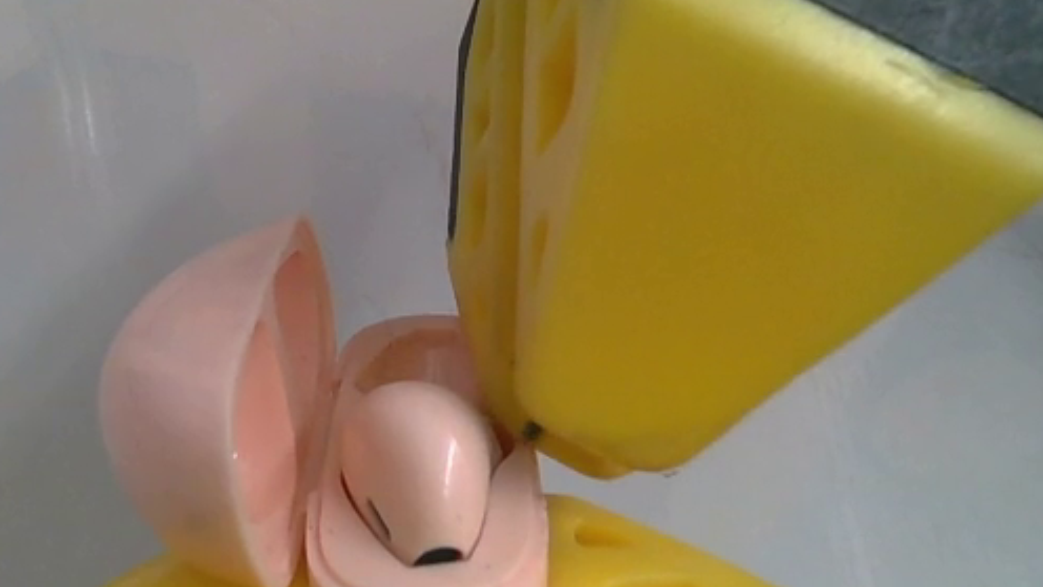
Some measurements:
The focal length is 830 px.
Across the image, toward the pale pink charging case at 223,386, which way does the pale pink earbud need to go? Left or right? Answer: Left
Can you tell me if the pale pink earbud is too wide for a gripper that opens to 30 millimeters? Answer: Nope
